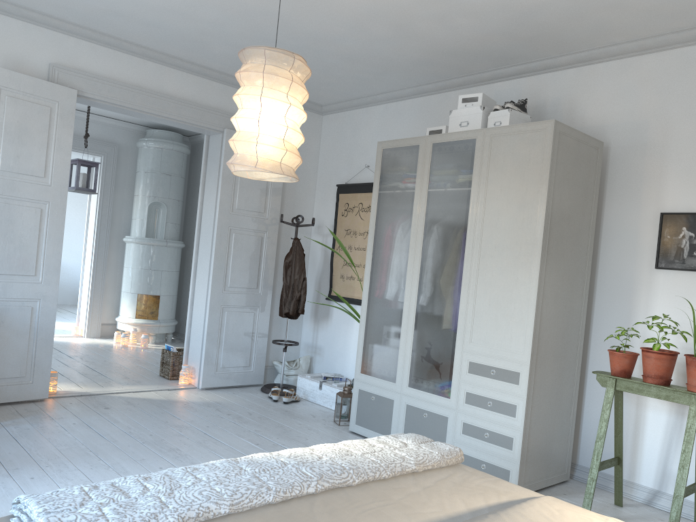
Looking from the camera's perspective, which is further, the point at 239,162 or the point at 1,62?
the point at 1,62

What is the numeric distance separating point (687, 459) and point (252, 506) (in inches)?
93.6

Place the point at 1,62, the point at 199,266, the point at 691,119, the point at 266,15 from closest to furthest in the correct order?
1. the point at 691,119
2. the point at 266,15
3. the point at 1,62
4. the point at 199,266

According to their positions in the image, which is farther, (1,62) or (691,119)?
(1,62)

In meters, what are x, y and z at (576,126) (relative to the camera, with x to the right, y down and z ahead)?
(1.56, -0.99, 4.12)

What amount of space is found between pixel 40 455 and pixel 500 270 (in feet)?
9.37

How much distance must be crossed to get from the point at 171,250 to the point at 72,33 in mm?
3576

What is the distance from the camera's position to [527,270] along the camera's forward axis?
11.5 feet

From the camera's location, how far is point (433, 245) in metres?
6.38

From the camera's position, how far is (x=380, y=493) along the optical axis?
1.81m

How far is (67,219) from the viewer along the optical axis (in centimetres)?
1124

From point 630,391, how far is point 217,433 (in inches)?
103

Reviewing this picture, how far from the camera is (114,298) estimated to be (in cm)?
793

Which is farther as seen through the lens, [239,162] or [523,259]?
[523,259]

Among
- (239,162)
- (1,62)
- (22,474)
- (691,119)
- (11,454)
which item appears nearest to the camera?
(239,162)

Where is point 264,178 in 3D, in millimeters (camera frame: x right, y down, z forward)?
(-392, -441, 2835)

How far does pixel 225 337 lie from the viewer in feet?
18.1

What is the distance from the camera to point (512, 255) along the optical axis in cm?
357

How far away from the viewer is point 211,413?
4646 mm

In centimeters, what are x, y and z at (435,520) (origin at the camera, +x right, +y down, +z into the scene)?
(24, 69, 167)

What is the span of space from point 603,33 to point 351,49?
1707mm

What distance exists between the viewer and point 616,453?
3.46m

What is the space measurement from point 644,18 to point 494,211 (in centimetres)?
138
